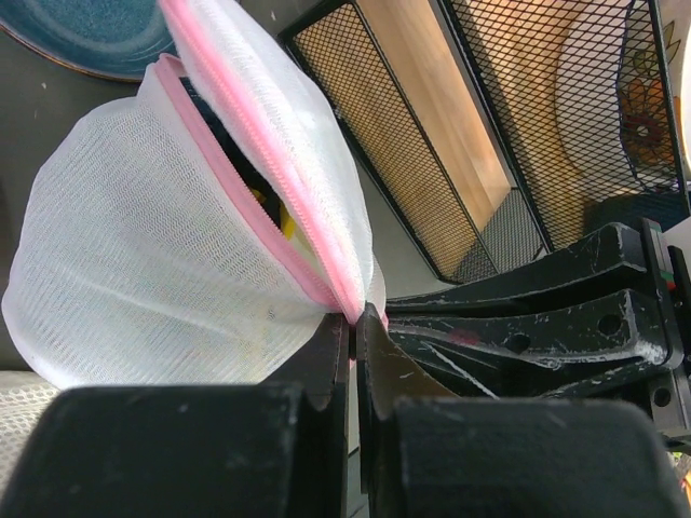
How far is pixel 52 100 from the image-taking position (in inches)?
9.87

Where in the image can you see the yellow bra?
(288, 219)

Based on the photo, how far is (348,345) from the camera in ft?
0.348

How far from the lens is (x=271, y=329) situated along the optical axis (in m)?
0.147

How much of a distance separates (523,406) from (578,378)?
0.142 m

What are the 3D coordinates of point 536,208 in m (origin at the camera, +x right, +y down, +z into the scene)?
(0.130, -0.036, 0.295)

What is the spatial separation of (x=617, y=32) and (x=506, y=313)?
0.182 metres

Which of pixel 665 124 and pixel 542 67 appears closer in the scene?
pixel 665 124

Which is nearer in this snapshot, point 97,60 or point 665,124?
point 665,124

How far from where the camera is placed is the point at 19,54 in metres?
0.240

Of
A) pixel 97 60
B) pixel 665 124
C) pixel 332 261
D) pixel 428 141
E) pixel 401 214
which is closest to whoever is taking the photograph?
pixel 332 261

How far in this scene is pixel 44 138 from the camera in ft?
0.822

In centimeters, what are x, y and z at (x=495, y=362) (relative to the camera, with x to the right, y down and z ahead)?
(6.3, 4.4, 18.3)

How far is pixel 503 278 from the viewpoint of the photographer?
180 millimetres

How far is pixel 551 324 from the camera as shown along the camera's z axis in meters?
0.156

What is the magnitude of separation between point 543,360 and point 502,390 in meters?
0.037

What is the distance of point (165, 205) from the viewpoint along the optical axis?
14.2 cm

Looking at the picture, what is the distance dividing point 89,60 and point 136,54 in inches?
1.14
